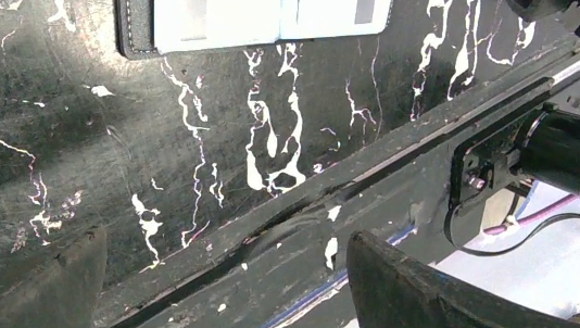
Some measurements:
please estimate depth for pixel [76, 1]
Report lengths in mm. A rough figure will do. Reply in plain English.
Pixel [76, 1] sits about 168 mm away.
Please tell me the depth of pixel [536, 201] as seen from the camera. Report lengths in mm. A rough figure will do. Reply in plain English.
Pixel [536, 201] sits about 520 mm away.
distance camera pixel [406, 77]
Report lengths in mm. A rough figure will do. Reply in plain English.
Roughly 310 mm from the viewpoint.
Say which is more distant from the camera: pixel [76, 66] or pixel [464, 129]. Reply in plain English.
Pixel [464, 129] sits farther back.
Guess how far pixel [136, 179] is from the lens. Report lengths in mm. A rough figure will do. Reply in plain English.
212 mm.
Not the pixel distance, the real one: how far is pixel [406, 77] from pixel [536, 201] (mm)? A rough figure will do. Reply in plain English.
Approximately 293 mm.
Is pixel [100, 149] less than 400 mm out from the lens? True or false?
True
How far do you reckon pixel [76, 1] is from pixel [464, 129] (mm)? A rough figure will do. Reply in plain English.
Straight line: 307 mm.
